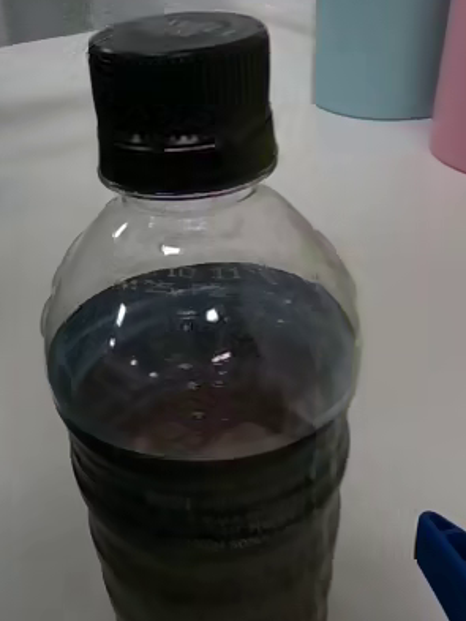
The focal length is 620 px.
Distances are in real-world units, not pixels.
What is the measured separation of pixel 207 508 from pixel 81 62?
844 mm

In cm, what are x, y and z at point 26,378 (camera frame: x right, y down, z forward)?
(-10.7, 3.5, 31.4)

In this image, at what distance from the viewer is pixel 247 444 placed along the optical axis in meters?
0.116

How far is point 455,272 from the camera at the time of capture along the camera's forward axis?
39.0cm

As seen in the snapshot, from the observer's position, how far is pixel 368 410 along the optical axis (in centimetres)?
29.2

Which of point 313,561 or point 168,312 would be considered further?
point 313,561

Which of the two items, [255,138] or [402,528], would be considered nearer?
[255,138]

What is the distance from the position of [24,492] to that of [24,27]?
7.486 feet

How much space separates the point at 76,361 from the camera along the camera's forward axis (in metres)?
0.117

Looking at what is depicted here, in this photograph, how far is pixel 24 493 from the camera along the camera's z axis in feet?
0.825

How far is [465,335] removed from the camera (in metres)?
0.339

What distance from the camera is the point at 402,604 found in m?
0.212

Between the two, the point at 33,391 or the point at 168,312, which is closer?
the point at 168,312

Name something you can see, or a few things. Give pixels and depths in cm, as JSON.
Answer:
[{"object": "bottle", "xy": [202, 482], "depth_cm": 11.8}]

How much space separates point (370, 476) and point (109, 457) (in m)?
0.168

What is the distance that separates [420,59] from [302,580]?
0.539 meters

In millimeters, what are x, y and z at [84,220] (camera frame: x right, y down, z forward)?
(-110, -66, 461)

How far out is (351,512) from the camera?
0.244 metres
